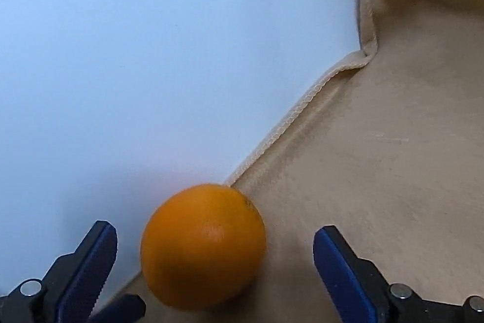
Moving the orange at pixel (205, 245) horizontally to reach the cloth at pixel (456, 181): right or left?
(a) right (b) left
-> (a) right
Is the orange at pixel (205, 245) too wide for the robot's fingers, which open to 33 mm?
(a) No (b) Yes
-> (b) Yes
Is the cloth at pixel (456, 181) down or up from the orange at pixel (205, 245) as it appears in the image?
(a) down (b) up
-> (b) up
